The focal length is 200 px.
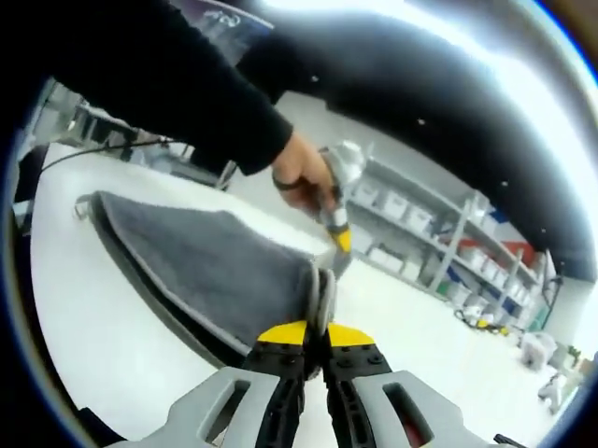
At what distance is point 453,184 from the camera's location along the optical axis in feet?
8.516

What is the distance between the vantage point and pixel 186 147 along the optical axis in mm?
3481

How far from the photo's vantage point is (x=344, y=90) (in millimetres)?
2318

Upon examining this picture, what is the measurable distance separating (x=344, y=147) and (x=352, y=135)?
2814mm

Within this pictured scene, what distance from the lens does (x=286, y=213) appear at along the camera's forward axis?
2.826 meters

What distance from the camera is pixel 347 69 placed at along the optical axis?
1907mm

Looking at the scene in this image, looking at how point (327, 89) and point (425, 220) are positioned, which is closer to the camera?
point (425, 220)

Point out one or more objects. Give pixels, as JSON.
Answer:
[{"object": "dark grey towel", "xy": [206, 271]}, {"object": "black sleeve", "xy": [140, 84]}, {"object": "white table", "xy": [103, 345]}]

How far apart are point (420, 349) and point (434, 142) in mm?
3073

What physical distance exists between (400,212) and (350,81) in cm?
190.3

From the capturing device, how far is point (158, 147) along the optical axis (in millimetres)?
1676

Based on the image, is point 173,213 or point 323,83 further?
point 323,83

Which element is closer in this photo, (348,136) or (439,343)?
(439,343)

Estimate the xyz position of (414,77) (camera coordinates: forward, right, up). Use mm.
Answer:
(1538, 1178, 1783)

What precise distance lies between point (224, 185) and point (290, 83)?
1990 millimetres

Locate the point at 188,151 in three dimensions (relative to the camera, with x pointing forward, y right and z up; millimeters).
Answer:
(3485, -2730, 1772)

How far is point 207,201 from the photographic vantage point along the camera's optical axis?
0.574 m

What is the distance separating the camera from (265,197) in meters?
2.792
